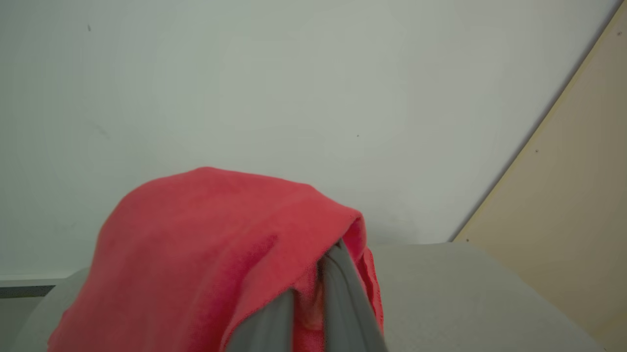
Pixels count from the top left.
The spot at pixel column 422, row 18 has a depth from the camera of 46.9 centimetres.
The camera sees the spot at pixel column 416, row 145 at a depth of 65.3 centimetres.
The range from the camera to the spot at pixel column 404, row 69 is 52.0 centimetres.
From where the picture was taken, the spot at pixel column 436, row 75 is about 55.1 centimetres away.
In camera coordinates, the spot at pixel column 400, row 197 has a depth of 75.5 centimetres.
